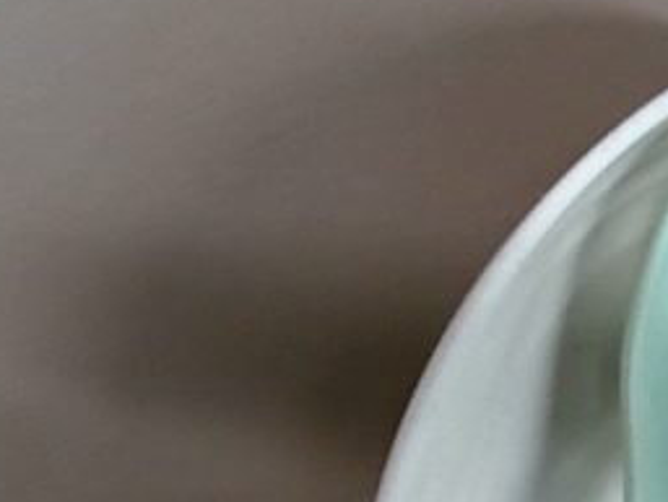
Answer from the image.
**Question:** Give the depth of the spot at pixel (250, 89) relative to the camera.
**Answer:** Approximately 20.7 cm.

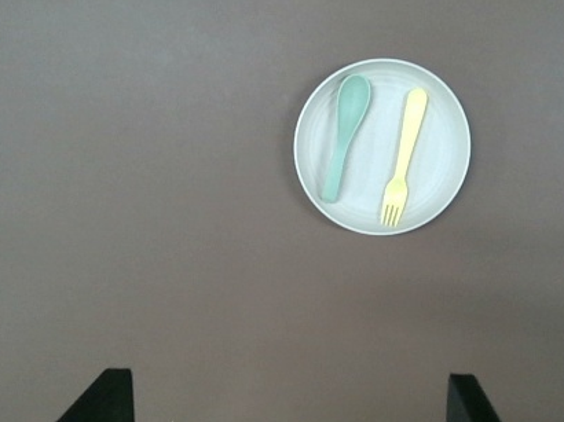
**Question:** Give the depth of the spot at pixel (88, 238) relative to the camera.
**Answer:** Approximately 67.0 cm.

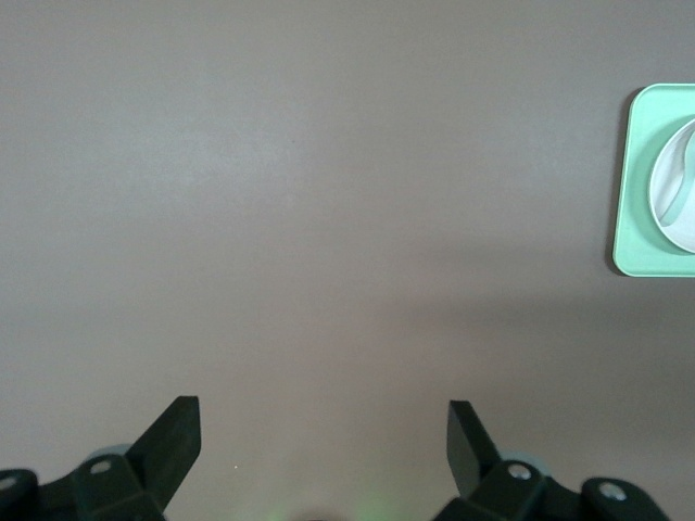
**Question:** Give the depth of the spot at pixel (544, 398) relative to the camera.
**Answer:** Approximately 65.1 cm.

